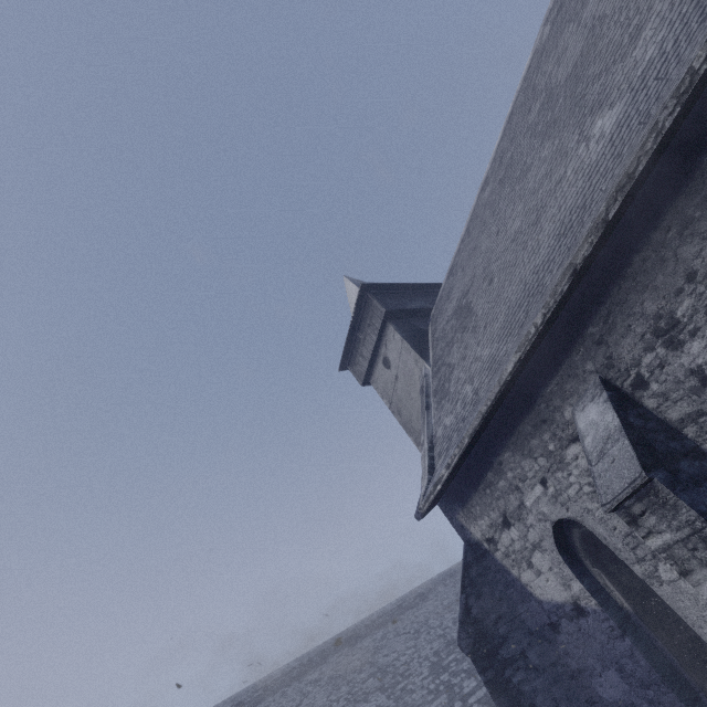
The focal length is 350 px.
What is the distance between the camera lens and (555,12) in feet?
26.7

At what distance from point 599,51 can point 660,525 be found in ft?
22.9

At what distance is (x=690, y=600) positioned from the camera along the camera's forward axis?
4.33 meters

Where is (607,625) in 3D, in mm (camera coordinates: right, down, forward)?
(3762, 4041, 5246)

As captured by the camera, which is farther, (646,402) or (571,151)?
(571,151)

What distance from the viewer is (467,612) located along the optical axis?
22.1 feet

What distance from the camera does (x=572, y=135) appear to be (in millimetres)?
5859

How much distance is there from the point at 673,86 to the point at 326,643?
1057 inches

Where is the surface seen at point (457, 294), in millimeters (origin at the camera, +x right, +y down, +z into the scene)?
(3119, -1766, 10562)

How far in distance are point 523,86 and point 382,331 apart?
27.3 feet

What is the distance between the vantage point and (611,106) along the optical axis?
493 centimetres

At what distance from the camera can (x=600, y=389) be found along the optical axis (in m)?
4.71

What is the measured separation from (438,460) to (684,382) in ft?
17.1

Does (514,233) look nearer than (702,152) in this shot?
No

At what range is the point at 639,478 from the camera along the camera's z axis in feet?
11.6

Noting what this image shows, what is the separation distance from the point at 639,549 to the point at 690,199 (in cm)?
441

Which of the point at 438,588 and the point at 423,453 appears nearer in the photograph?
the point at 423,453

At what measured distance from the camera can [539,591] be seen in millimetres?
6180

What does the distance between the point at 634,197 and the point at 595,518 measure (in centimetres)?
441

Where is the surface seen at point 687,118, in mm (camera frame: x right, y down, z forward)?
(3604, -2532, 3812)

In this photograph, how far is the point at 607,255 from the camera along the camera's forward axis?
15.2ft

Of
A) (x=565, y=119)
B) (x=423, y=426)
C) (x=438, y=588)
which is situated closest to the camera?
(x=565, y=119)

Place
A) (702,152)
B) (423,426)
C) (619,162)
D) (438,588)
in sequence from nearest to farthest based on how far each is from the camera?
(702,152)
(619,162)
(423,426)
(438,588)
